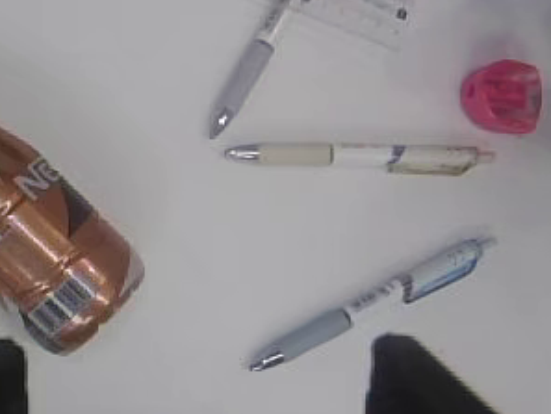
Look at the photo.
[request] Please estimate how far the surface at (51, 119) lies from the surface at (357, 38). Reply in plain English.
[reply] The distance is about 16.7 cm.
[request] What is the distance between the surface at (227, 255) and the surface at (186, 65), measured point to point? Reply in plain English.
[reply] Estimated: 9.6 cm.
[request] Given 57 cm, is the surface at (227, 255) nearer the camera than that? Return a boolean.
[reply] True
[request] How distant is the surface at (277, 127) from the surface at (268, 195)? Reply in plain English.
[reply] My estimate is 3.5 cm.
